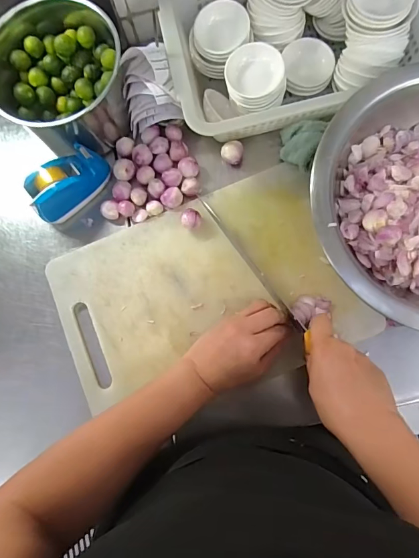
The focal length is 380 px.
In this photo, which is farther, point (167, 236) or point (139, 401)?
point (167, 236)

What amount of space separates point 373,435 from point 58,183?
1.543ft

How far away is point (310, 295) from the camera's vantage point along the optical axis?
50.1 centimetres

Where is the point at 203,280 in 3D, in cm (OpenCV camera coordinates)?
(-0.9, 0.1, 51.6)

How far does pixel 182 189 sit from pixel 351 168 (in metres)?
0.220

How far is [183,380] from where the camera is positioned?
444 millimetres

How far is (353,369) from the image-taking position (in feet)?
1.267

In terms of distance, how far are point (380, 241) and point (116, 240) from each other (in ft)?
1.112

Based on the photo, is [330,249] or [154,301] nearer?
[330,249]

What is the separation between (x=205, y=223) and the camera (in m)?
0.515

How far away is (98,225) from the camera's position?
0.551 m

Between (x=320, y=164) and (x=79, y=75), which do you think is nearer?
(x=320, y=164)

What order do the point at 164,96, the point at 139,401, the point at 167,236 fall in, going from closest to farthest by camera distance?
the point at 139,401 < the point at 164,96 < the point at 167,236

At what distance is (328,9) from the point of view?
1.614 ft

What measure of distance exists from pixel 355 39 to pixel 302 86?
0.080 m

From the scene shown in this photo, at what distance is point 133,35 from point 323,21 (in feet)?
0.908

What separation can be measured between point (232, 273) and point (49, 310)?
26.0 cm

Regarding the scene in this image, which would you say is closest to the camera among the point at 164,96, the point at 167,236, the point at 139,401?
the point at 139,401

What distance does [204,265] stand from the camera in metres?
0.518

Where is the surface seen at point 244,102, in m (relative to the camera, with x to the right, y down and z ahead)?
(0.046, -0.231, 0.502)

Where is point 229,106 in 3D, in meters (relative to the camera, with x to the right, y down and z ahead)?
(0.028, -0.241, 0.535)

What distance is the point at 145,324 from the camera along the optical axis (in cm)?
50.8

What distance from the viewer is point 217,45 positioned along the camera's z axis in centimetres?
51.0
